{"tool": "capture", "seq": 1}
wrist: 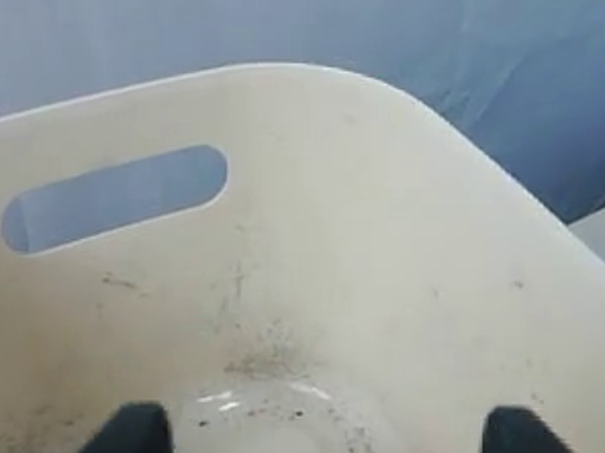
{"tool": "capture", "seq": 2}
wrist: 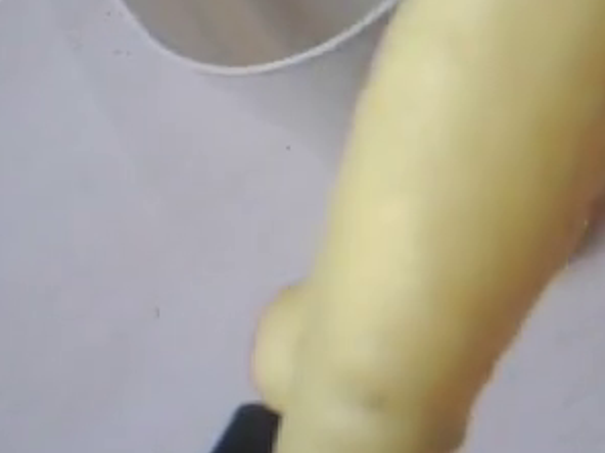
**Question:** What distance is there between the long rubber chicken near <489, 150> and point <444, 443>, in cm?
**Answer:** roughly 2.7 cm

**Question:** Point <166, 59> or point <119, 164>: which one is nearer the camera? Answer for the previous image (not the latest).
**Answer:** Pretty sure it's point <119, 164>.

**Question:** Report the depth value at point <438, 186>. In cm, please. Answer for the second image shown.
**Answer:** That's 7.9 cm.

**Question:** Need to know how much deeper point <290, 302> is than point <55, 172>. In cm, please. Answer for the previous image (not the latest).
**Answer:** 6.6 cm.

